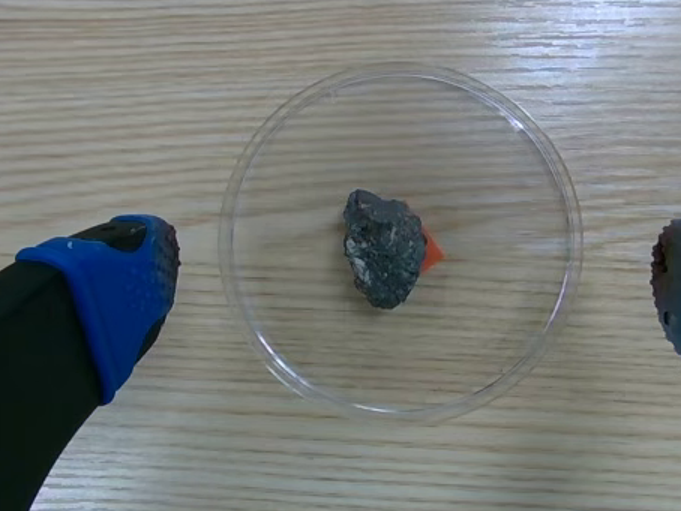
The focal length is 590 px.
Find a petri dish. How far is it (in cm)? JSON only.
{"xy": [302, 177], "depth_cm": 15.9}
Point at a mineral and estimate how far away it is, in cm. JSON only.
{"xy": [383, 249], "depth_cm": 14.2}
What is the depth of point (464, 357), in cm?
15.6
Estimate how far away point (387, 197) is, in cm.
15.7
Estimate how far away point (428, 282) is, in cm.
15.6
